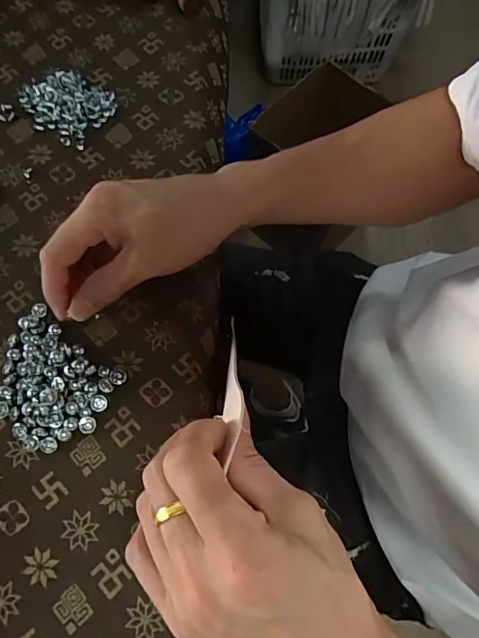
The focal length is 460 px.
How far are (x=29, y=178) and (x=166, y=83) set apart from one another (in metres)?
0.159

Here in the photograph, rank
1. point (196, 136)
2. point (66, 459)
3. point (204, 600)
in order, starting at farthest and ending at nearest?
1. point (196, 136)
2. point (66, 459)
3. point (204, 600)

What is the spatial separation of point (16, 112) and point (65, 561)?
384 mm

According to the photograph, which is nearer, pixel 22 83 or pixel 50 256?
pixel 50 256

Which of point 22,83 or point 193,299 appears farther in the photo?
point 22,83

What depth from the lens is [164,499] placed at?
197mm

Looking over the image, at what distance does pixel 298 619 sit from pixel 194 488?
0.063m

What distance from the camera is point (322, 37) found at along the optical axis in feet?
3.871

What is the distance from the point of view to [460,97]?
0.327 meters

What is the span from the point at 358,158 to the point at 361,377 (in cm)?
16.0

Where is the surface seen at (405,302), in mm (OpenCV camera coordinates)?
(150, -15, 437)

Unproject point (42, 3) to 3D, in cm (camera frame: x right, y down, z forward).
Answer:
(-20.6, -32.6, 45.7)

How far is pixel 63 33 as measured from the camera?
444 millimetres

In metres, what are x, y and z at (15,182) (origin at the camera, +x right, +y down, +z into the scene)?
(-0.199, -0.120, 0.388)

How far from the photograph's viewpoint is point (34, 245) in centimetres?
37.0

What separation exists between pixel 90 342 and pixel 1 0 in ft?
1.267

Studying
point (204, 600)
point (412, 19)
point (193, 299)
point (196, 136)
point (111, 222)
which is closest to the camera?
point (204, 600)

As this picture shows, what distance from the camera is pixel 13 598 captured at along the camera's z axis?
0.930ft

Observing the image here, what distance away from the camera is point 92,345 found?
1.128 feet

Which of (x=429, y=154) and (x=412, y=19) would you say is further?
(x=412, y=19)

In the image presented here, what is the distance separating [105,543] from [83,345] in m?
0.140

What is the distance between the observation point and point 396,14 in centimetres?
120.0

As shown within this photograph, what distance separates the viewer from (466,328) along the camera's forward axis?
0.286 metres
